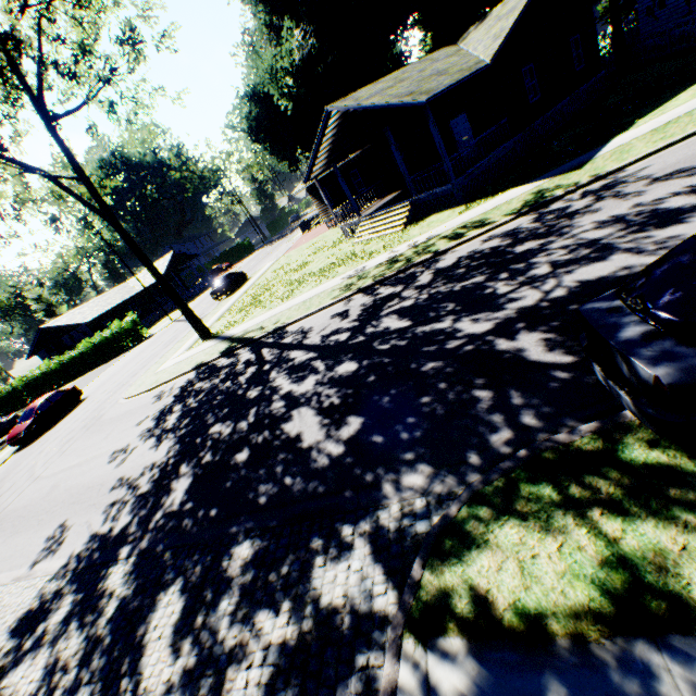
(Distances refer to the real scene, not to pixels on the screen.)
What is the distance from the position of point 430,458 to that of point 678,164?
391 inches

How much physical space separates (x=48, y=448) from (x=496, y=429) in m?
21.9

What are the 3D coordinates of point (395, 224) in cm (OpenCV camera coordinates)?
(247, -643, 1814)

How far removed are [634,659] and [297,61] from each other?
114 ft

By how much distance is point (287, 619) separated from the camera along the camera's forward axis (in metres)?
4.04

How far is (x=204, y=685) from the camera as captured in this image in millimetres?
3887

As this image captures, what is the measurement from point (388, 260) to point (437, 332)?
7227 millimetres

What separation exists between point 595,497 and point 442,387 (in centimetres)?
289

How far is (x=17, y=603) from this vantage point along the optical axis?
7.25 m

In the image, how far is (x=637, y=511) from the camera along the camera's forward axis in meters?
3.17

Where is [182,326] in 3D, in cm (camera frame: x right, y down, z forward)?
(-1448, -185, 3038)

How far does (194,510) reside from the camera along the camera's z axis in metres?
6.82

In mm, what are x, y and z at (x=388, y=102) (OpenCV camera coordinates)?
(1708, -10273, 14578)

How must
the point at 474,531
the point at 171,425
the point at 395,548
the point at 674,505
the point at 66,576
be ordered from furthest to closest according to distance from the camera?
the point at 171,425, the point at 66,576, the point at 395,548, the point at 474,531, the point at 674,505

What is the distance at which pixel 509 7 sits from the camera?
17.1 m

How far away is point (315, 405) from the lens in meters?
7.80

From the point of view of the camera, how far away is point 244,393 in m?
10.6

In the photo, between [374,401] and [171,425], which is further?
[171,425]

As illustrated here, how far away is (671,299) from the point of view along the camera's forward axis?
3.37 m

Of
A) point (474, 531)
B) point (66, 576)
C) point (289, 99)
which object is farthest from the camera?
point (289, 99)

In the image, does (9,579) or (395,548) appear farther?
(9,579)

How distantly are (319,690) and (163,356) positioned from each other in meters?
22.5

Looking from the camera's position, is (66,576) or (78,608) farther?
(66,576)
